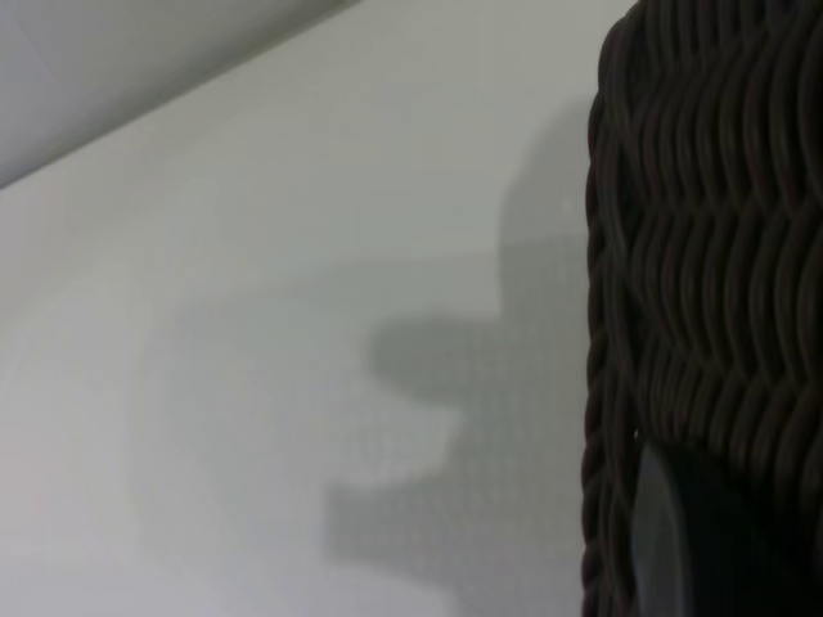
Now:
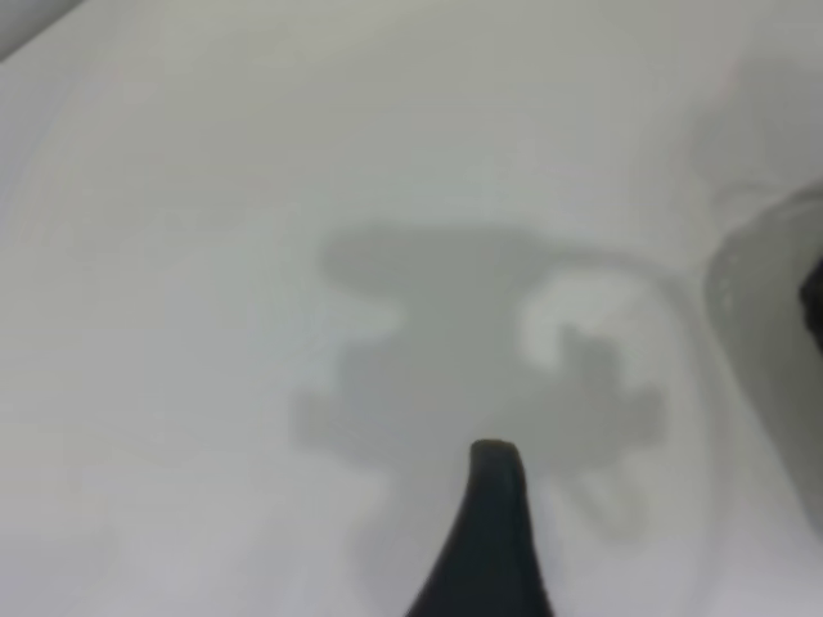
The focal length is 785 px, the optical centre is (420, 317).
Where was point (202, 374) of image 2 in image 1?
[166, 519]
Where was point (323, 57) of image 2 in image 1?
[368, 176]
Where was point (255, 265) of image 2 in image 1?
[251, 397]
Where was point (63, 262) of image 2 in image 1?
[39, 363]
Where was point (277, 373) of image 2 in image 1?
[253, 531]
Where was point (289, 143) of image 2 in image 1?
[315, 264]
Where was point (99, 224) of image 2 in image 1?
[88, 325]
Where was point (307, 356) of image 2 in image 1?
[292, 516]
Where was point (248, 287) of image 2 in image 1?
[239, 421]
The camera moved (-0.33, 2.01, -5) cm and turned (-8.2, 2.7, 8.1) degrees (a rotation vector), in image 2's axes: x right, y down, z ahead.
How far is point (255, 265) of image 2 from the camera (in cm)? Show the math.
In image 1: (251, 397)
Lens distortion: small
Corrected for the turn = (251, 397) rotated by (8.2, -2.7, -8.1) degrees = (218, 311)
Disparity in y = 311 - 265 = 46 px
Pixels from centre = 311 - 317 = -6 px
Depth = (focal length * move down - pixels from centre * move ahead) / disparity = (785 * 2.01 - (-6) * (-5)) / 46 = (1577.85 - 30) / 46 = 1547.85 / 46 = 33.6 cm
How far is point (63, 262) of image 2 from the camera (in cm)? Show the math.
In image 1: (39, 363)
Lens distortion: small
Corrected for the turn = (39, 363) rotated by (8.2, -2.7, -8.1) degrees = (-4, 308)
Disparity in x = -4 - 63 = -67 px
Pixels from centre = -4 - 420 = -424 px
Depth = (focal length * move right - pixels from centre * move ahead) / disparity = (785 * (-0.33) - (-424) * (-5)) / (-67) = (-259.05 - 2120) / (-67) = -2379.05 / (-67) = 35.5 cm
